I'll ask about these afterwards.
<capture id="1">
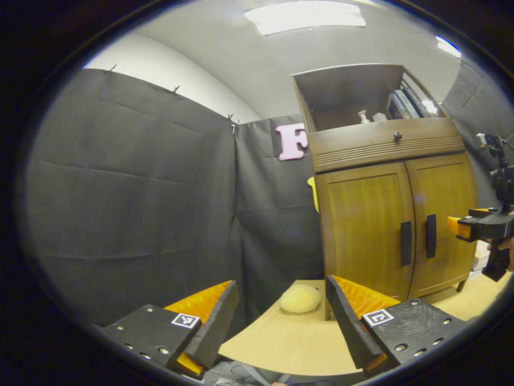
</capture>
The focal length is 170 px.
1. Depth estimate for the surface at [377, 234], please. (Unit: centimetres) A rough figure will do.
25
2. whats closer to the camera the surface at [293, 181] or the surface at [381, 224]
surface at [381, 224]
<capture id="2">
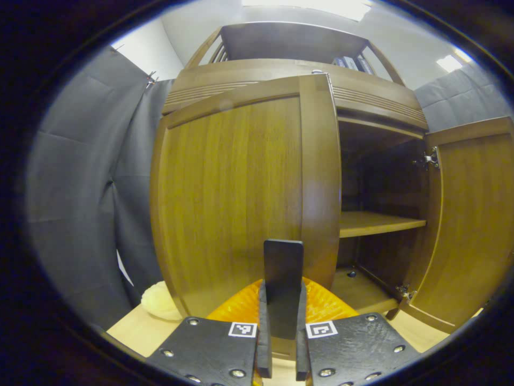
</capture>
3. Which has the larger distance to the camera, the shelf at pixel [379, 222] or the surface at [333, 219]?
shelf at pixel [379, 222]
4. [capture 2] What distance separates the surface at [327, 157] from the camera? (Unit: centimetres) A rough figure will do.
14
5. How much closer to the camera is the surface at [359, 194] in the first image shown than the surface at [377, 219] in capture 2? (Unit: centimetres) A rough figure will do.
11
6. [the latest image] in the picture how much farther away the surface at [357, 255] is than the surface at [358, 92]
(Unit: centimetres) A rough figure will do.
37
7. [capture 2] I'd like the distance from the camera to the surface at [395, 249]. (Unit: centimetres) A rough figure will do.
40
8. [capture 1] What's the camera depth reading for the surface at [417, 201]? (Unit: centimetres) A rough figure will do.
22
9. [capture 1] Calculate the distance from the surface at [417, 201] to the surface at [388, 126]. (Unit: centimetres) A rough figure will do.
18
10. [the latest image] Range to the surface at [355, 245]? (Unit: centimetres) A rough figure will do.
65
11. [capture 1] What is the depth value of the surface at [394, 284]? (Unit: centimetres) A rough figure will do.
22
